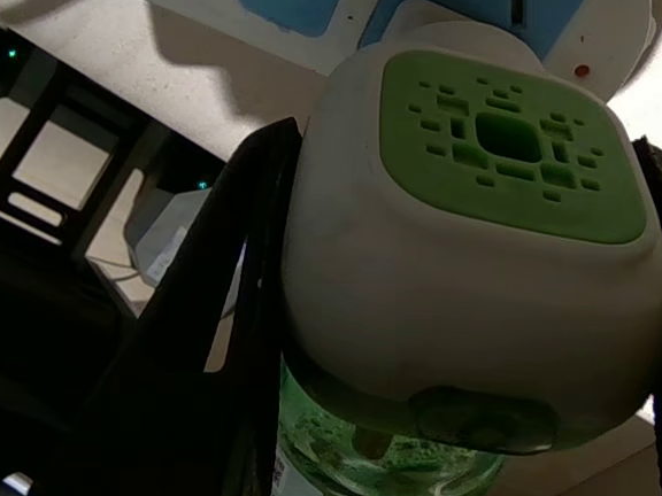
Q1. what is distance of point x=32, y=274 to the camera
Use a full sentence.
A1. The camera depth at point x=32, y=274 is 44.6 cm.

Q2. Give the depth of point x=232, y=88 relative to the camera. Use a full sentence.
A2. As far as I can tell, point x=232, y=88 is 20.0 cm from the camera.

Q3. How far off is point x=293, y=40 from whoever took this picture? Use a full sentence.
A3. Relative to the camera, point x=293, y=40 sits at a depth of 15.5 cm.

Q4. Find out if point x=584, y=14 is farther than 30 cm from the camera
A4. No

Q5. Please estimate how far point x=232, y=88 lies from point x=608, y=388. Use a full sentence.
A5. In the real scene, point x=232, y=88 and point x=608, y=388 are separated by 14.2 cm, point to point.

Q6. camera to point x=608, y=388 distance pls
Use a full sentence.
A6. The z-distance from the camera to point x=608, y=388 is 8.6 cm.

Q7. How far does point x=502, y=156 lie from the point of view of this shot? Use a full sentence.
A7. Point x=502, y=156 appears at a camera distance of 9.1 cm.

